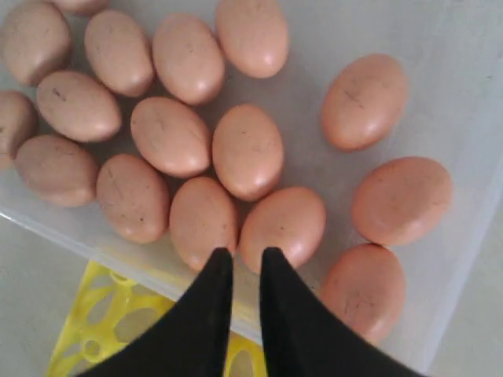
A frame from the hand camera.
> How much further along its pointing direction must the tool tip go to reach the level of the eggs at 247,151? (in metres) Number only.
0.098
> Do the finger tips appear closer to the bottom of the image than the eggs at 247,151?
yes
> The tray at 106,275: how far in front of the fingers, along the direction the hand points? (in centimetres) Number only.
10.2
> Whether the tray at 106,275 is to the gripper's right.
no
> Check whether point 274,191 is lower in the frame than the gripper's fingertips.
no
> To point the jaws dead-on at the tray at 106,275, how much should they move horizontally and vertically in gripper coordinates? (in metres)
left: 0.087, down: 0.071
